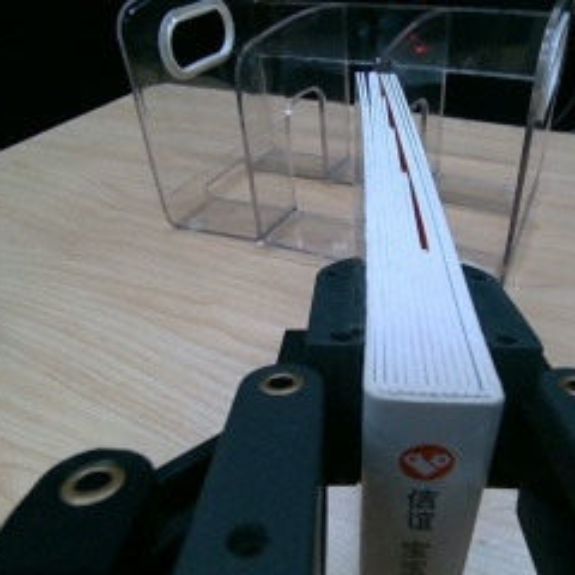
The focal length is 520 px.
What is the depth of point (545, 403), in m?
0.07
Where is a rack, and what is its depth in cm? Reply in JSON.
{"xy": [331, 132], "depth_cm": 40.2}
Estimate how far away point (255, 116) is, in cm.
30.7
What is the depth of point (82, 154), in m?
0.49
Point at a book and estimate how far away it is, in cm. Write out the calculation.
Pixel: (425, 298)
Edges: (366, 323), (479, 323)
Size in the image = 479 - 366 = 113 px
Actual size: about 1.7 cm
Depth = focal length * actual size / size in the image = 520 * 1.7 / 113 = 7.8 cm
